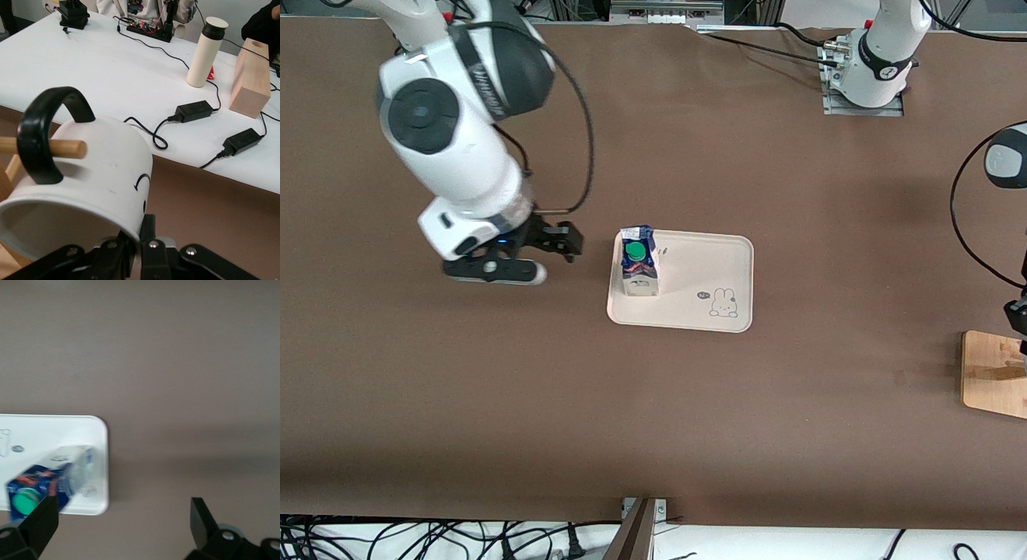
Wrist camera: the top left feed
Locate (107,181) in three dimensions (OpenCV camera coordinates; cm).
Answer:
(-1.9, 2.4, 13.3)

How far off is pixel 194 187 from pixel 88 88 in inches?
16.97

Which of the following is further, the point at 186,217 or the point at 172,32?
the point at 172,32

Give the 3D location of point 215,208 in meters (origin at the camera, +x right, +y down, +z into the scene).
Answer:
(0.163, 0.146, 0.475)

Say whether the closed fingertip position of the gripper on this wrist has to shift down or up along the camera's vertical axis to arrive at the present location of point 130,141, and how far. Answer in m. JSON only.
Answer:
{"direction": "up", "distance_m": 0.063}

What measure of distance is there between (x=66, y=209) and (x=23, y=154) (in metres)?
0.10

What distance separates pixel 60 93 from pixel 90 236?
0.12 m

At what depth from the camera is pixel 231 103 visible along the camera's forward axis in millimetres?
723

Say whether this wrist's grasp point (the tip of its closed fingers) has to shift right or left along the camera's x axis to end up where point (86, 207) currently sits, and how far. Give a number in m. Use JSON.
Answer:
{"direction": "left", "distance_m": 0.028}

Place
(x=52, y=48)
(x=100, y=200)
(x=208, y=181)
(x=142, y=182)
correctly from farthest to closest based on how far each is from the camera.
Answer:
(x=52, y=48)
(x=208, y=181)
(x=142, y=182)
(x=100, y=200)

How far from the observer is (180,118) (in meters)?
0.65

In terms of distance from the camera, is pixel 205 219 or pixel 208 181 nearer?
pixel 205 219

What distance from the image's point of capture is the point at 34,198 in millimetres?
116

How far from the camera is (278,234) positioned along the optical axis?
1.488ft

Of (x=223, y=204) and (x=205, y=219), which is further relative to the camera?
(x=223, y=204)

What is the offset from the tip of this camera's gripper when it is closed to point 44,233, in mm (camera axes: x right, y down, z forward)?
(-71, 6, 8)

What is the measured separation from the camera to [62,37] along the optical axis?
2.872 ft

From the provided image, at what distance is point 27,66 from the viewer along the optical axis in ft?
2.37

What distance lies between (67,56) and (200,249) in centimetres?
81.3

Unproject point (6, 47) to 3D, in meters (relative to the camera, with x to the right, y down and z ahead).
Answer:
(-0.443, -0.309, 0.776)

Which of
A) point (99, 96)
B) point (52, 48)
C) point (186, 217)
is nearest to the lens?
point (186, 217)

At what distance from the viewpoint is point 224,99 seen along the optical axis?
0.77m

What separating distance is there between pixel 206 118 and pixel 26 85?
53.4 centimetres

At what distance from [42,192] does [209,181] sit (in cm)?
45.9

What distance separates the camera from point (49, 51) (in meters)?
0.80

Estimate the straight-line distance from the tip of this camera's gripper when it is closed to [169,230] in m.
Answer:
0.29

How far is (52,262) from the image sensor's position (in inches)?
4.11
